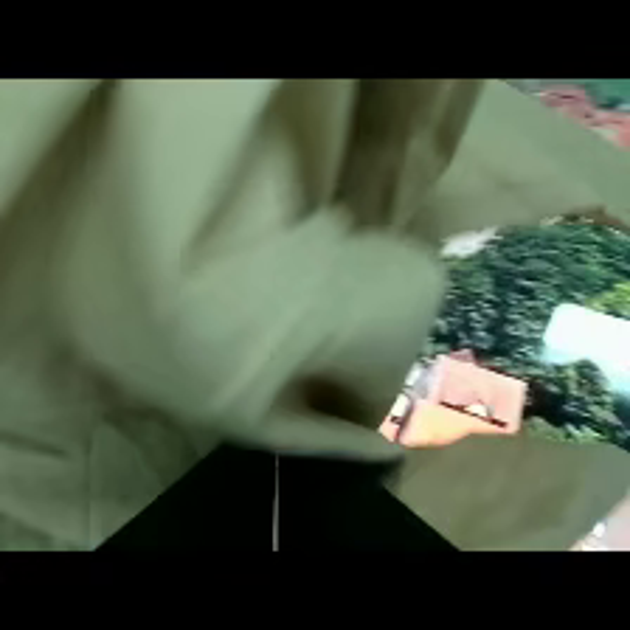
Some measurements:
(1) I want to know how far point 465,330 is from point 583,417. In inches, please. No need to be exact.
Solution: 5 inches
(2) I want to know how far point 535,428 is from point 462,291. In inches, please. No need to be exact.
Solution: 5 inches
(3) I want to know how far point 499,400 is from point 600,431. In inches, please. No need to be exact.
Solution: 3 inches
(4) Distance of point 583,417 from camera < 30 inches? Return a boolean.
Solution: true
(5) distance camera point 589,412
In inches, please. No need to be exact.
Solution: 19 inches
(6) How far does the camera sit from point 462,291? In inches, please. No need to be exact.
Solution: 22 inches
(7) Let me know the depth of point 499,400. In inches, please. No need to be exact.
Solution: 20 inches
